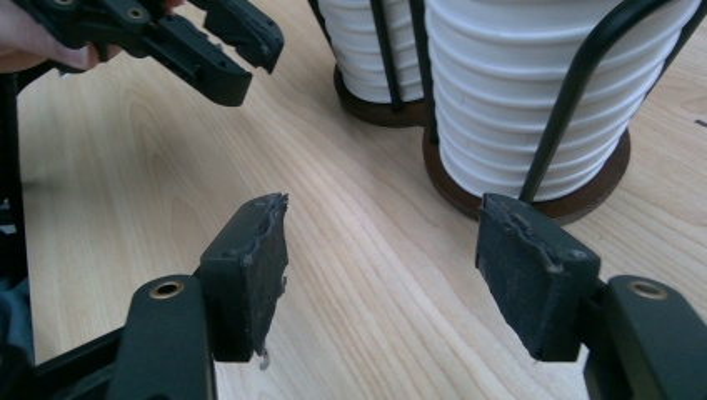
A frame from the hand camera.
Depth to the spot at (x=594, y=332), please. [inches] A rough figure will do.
3
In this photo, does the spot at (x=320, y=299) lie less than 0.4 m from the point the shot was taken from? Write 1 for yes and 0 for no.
1
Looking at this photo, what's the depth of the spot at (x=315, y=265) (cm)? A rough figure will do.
21
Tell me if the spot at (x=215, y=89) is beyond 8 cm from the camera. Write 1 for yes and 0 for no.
1
